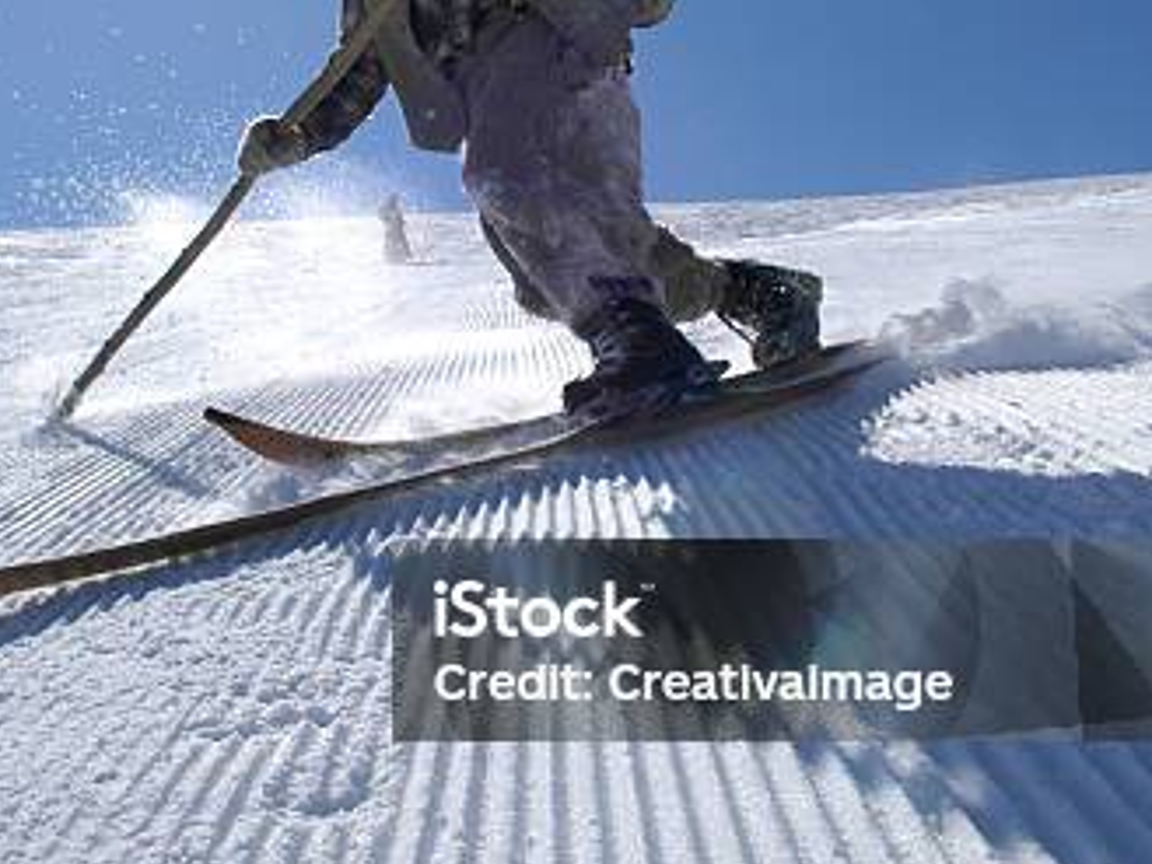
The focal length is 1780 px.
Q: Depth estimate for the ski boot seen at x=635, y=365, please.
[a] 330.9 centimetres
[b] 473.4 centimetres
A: [a] 330.9 centimetres
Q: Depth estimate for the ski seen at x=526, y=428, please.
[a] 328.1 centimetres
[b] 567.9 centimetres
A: [a] 328.1 centimetres
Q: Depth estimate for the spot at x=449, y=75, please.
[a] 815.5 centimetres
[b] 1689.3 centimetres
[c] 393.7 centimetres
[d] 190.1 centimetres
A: [c] 393.7 centimetres
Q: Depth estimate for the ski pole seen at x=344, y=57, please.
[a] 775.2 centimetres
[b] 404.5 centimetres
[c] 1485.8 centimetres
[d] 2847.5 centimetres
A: [b] 404.5 centimetres
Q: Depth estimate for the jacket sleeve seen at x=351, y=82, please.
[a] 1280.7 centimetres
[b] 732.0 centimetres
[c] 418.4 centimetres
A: [c] 418.4 centimetres
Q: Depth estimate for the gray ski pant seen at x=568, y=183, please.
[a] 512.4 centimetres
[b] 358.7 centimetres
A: [b] 358.7 centimetres
